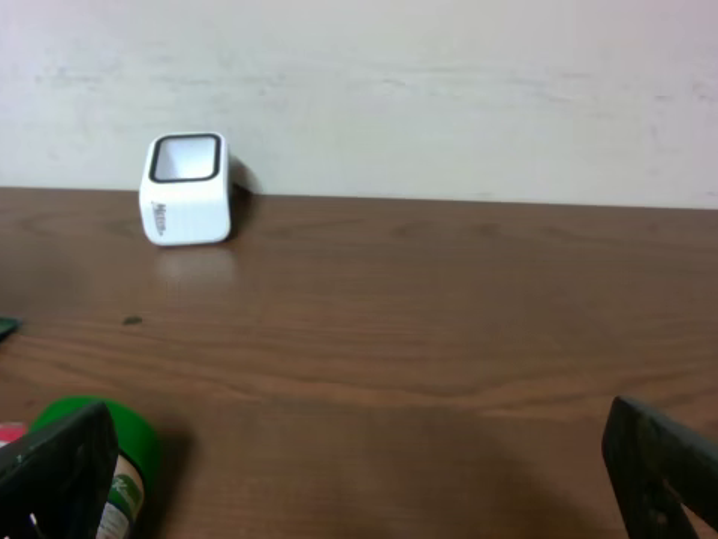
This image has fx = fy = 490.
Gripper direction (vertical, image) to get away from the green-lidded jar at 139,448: up.
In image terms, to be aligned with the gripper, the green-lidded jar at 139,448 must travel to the right.
